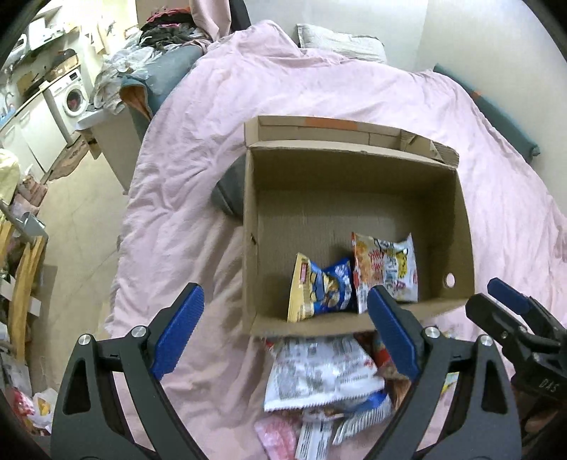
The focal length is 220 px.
Prompt: Tell me how far into the scene the spot at pixel (422, 115) sits, measured from the camera. (in centimetres)
Response: 58 centimetres

Prompt: i need the depth for the spot at pixel (248, 55)
(in centimetres)
Response: 62 centimetres

Prompt: What distance is the spot at pixel (278, 95) from the camera at, in centimetres?
Response: 55 centimetres

